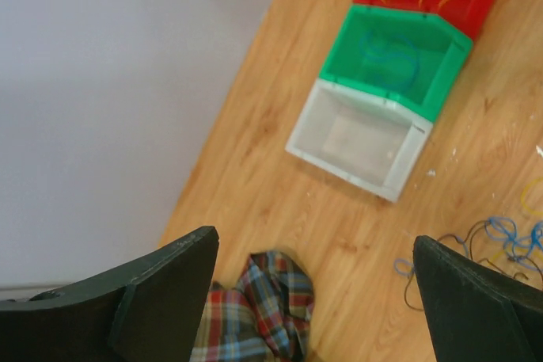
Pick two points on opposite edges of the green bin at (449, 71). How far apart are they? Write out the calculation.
Physical span ≈ 18.3 cm
Opposite edges: (340, 31), (456, 77)
Apparent span = √((456 - 340)² + (77 - 31)²) = 125 px
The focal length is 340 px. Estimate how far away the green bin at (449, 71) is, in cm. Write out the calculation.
Depth = focal length · physical span / apparent span = 340 · 18.3 / 125 = 49.8 cm
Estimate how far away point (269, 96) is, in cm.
67.6
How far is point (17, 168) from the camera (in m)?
0.525
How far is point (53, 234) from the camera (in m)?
0.606
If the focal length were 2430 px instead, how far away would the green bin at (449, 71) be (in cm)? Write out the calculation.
Depth = focal length · physical span / apparent span = 2430 · 18.3 / 125 = 355.8 cm
